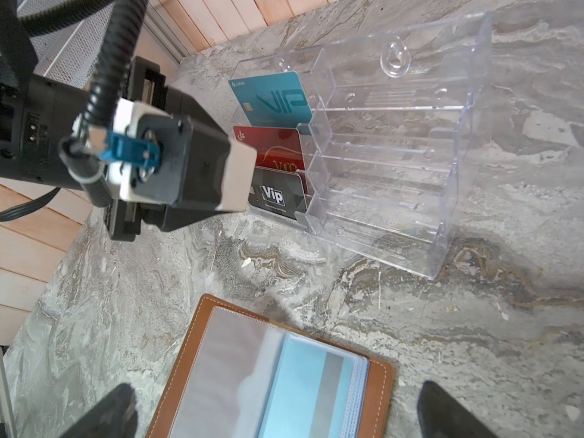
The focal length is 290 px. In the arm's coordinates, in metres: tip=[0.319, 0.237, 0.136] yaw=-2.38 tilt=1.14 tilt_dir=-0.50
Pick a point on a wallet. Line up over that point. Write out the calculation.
Wallet: pixel (377, 383)
Where the gripper would land: (376, 414)
Error right in the image ≈ 0.004 m
Error up in the image ≈ 0.016 m
Image right, in the arm's axes = (cos(yaw), sin(yaw)) = (cos(-2.38), sin(-2.38)) = (-0.724, -0.690)
Image up, in the arm's axes = (-sin(yaw), cos(yaw)) = (0.690, -0.724)
Move = error right × image right + error up × image up = 0.004 × (-0.724, -0.690) + 0.016 × (0.690, -0.724) = (0.008, -0.014) m
Target = tip + move = (0.319, 0.237) + (0.008, -0.014) = (0.327, 0.223) m
Distance to move = √(0.008² + (-0.014)²) = 0.016 m
Lined up to begin with (within 0.02 m)? 0.016 < 0.02, so yes
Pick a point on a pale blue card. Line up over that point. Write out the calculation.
Pale blue card: pixel (306, 405)
Where the gripper would land: (376, 414)
Error right in the image ≈ -0.045 m
Error up in the image ≈ 0.006 m
Image right, in the arm's axes = (cos(yaw), sin(yaw)) = (cos(-2.38), sin(-2.38)) = (-0.724, -0.690)
Image up, in the arm's axes = (-sin(yaw), cos(yaw)) = (0.690, -0.724)
Move = error right × image right + error up × image up = -0.045 × (-0.724, -0.690) + 0.006 × (0.690, -0.724) = (0.037, 0.027) m
Target = tip + move = (0.319, 0.237) + (0.037, 0.027) = (0.356, 0.264) m
Distance to move = √(0.037² + 0.027²) = 0.046 m
Lined up to begin with (within 0.02 m)? 0.046 ≥ 0.02, so no
